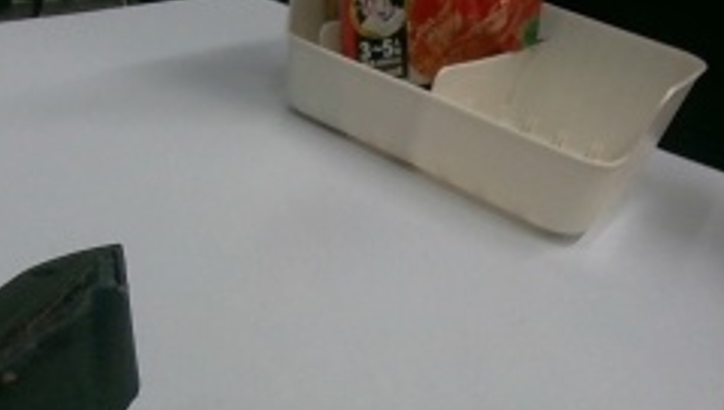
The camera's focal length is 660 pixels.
Who is nearer to the camera, the point at (463,85) or the white board at (348,345)?
(a) the white board at (348,345)
(b) the point at (463,85)
a
The point at (496,302) and the point at (372,125): which is further from the camera?
(a) the point at (496,302)
(b) the point at (372,125)
b
Taking depth into account, what's the distance between the point at (372,125) and the white board at (348,345)?
(a) 0.18 m
(b) 0.25 m
(c) 0.36 m
a
What's the depth of the point at (107,200) in this frame?
(a) 0.30 m
(b) 0.63 m
a
